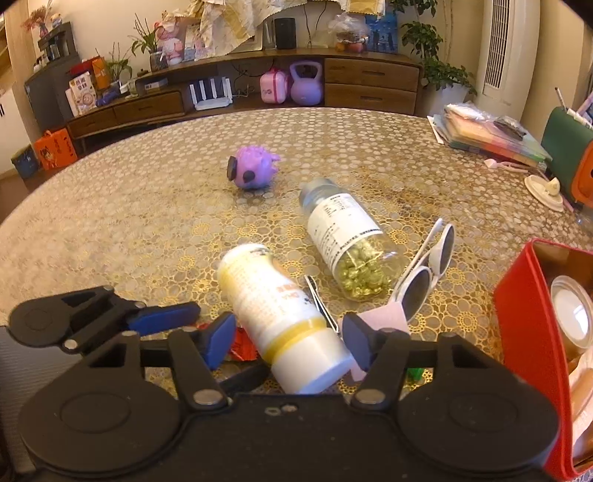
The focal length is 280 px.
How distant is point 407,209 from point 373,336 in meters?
0.220

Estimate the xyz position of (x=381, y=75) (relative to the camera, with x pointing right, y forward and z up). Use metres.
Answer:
(0.469, 1.159, 0.924)

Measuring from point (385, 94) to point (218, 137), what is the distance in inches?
47.48

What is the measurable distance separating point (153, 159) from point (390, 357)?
452mm

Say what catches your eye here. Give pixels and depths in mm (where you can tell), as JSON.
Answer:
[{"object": "pink card", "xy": [386, 319], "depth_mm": 158}, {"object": "yellow band", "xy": [295, 339]}, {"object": "purple toy", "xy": [256, 172], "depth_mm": 282}, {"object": "red tin box", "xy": [519, 334], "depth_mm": 144}]

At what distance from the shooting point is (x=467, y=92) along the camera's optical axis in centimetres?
113.0

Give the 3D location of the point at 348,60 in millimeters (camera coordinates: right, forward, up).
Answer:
(295, 1142, 987)

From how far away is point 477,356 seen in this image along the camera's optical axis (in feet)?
0.222

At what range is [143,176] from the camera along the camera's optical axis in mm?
363

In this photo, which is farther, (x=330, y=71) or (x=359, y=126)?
(x=330, y=71)

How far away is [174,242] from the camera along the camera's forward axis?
10.30 inches

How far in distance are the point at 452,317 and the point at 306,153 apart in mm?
283

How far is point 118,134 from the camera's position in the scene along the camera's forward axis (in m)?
1.596

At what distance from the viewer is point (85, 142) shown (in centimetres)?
170.1

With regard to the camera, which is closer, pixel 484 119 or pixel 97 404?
pixel 97 404

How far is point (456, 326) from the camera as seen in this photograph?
184 millimetres

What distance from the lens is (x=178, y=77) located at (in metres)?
1.392

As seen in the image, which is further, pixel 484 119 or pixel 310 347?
pixel 484 119
